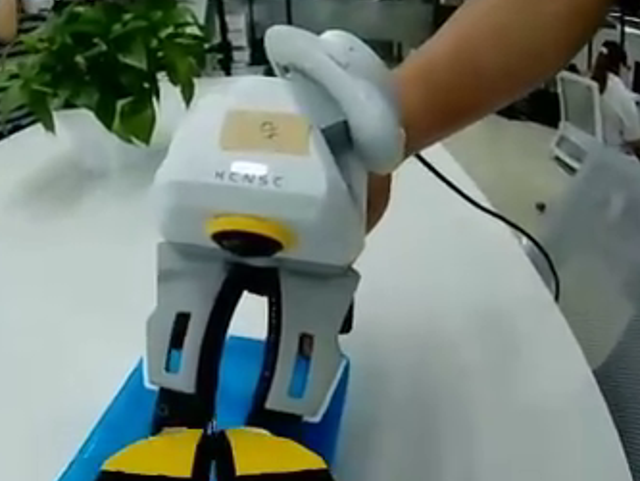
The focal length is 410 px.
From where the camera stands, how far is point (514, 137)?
395.7 cm

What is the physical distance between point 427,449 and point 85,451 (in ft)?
0.675

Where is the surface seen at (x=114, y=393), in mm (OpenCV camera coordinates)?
(-143, 112, 250)

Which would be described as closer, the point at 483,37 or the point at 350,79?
the point at 350,79

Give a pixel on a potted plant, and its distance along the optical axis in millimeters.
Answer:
[102, 54], 478 millimeters

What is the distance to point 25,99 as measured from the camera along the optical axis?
0.467 metres

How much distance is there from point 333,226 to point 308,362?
2.71 inches

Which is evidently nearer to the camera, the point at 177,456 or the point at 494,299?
the point at 177,456

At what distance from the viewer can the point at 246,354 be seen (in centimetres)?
24.4

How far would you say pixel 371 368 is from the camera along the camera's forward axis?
299mm

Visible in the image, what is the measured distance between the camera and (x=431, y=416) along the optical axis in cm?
26.0

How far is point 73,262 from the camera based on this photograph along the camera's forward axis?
0.391 meters

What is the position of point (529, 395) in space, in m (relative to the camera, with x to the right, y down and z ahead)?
(0.173, 0.116, 0.275)

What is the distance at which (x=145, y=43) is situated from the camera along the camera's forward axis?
502mm

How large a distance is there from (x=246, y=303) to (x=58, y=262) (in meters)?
0.230

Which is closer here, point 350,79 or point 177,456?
point 177,456

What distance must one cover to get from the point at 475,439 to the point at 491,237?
0.301 metres

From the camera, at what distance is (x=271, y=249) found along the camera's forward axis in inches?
5.00
